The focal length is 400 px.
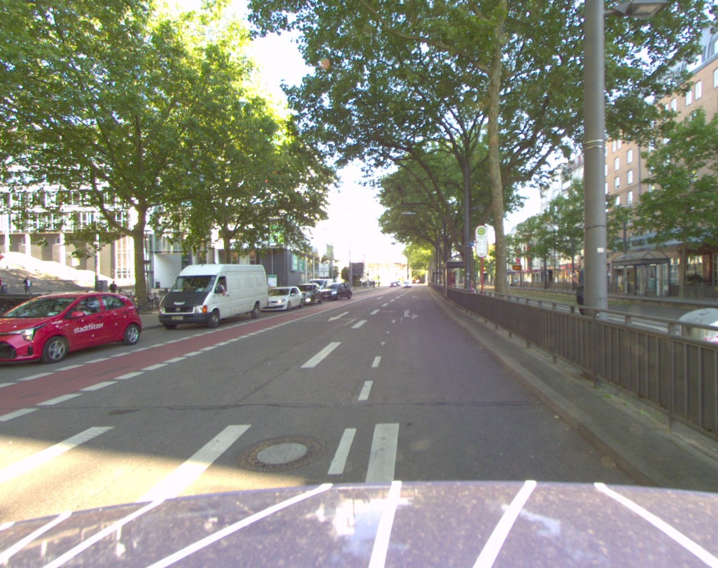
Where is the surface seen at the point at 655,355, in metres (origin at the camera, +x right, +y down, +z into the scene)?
(2.70, 0.65, 3.35)

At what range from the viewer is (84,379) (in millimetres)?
7962

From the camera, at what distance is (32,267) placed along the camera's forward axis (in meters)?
59.7

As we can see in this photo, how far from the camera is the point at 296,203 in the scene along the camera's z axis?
27.8 meters

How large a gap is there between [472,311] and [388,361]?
22.6ft

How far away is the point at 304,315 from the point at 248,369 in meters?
12.7

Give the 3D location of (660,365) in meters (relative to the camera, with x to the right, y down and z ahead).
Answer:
(2.72, 0.73, 3.30)

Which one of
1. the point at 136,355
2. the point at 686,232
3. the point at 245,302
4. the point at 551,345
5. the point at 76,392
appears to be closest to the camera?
the point at 551,345

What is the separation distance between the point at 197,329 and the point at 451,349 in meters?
11.1

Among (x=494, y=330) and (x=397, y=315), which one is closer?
(x=494, y=330)

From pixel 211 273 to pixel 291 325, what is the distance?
12.0 ft

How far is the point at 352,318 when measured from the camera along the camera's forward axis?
18.5 m

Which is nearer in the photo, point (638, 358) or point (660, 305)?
point (638, 358)

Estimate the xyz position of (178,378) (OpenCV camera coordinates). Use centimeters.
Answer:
(-330, 175, 772)

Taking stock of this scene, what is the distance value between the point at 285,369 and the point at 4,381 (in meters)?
5.28

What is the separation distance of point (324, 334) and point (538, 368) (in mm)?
7891

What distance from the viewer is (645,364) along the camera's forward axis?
3.49 meters

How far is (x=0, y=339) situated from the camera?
852 centimetres

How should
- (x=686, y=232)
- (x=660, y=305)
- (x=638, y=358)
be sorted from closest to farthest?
1. (x=638, y=358)
2. (x=660, y=305)
3. (x=686, y=232)

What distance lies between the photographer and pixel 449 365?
7.45 meters

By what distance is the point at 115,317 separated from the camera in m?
10.9

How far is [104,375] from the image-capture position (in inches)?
324

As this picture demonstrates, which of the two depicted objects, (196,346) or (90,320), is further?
(196,346)
